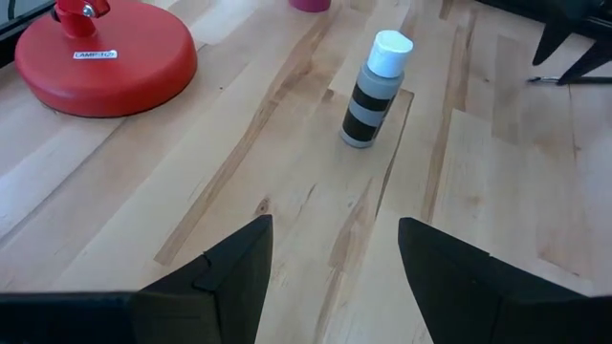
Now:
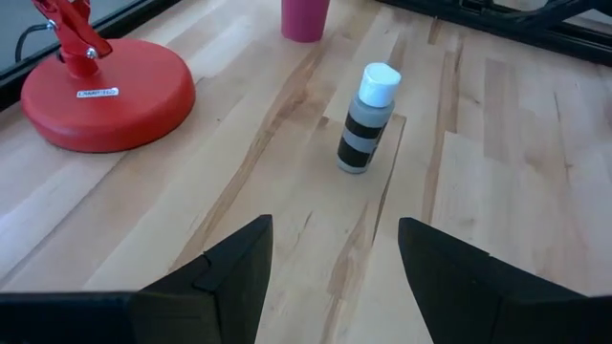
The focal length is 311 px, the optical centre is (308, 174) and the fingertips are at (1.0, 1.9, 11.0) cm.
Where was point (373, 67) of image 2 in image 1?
[385, 34]
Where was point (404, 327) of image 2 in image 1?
[403, 302]
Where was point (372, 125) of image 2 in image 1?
[380, 97]
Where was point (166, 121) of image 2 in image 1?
[167, 88]
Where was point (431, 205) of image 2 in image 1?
[436, 185]
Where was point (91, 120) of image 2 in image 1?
[88, 83]
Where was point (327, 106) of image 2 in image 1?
[333, 78]
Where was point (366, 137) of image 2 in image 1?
[374, 109]
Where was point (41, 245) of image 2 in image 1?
[38, 209]
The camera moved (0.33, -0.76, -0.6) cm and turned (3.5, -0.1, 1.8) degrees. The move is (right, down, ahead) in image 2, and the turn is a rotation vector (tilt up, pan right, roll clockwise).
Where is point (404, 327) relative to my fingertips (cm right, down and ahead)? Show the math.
Match in image 1: (403, 302)
Lens distortion: small
Corrected for the turn = (403, 302) rotated by (-3.5, 0.1, -1.8) degrees = (411, 322)
Parallax in x = 411 − 404 = 7 px, too small to triangulate
Depth by eye ≈ 21.2 cm
Right of the camera = (x − centre x) × depth ÷ focal length = (404 − 308) × 21.2 ÷ 311 = 6.5 cm
Down from the camera = (y − centre y) × depth ÷ focal length = (327 − 174) × 21.2 ÷ 311 = 10.4 cm
Offset = (right, down, depth) − fingertips = (6.5, 10.4, 21.2) − (1.0, 1.9, 11.0) = (5.5, 8.5, 10.2) cm
Is that point where the fingertips would close? no
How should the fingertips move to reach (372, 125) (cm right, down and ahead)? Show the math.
Match in image 1: (380, 97)
Lens distortion: small, but there's too little parallax to triangulate reliably
Depth by eye ≈ 24.2 cm
Right of the camera = (x − centre x) × depth ÷ focal length = (372 − 308) × 24.2 ÷ 311 = 5.0 cm
Down from the camera = (y − centre y) × depth ÷ focal length = (125 − 174) × 24.2 ÷ 311 = -3.8 cm
Offset = (right, down, depth) − fingertips = (5.0, -3.8, 24.2) − (1.0, 1.9, 11.0) = (4.0, -5.7, 13.2) cm
Is that point where the fingertips would close? no
